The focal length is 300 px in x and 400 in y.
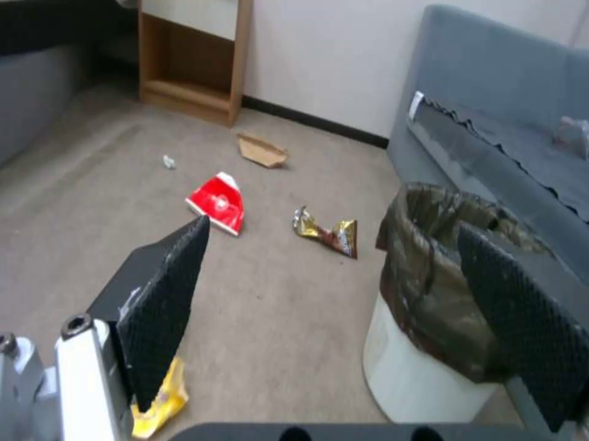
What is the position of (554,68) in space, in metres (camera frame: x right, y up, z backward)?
(1.142, 0.508, -1.304)

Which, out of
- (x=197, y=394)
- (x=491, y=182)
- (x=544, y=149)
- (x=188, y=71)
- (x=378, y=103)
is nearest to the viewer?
(x=197, y=394)

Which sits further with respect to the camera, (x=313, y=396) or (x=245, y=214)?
(x=245, y=214)

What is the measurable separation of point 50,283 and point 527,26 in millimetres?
1943

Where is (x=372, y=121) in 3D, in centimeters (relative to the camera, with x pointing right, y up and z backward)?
(42.1, 41.0, -161.5)

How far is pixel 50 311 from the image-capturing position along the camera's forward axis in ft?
1.605

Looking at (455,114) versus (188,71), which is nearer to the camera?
(455,114)

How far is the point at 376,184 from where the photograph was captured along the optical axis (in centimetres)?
127.4

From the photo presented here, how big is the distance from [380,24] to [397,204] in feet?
3.976

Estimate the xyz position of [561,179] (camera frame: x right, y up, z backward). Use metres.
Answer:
(0.601, 0.073, -0.667)

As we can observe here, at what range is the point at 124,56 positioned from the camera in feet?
4.592

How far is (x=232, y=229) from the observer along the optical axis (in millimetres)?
758

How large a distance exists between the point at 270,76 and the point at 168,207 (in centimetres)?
93.9

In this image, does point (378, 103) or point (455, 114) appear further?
point (378, 103)

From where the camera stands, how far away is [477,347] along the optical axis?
1.241 feet

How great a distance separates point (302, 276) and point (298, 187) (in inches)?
15.50

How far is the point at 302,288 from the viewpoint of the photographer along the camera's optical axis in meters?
0.684

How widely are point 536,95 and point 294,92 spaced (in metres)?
1.117

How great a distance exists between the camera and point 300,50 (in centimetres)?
147.4

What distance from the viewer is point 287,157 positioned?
3.679 feet

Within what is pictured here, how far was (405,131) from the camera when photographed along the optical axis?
1.385 metres

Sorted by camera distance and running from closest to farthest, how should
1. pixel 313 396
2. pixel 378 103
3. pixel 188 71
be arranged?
pixel 313 396 → pixel 188 71 → pixel 378 103

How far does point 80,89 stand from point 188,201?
0.750 meters
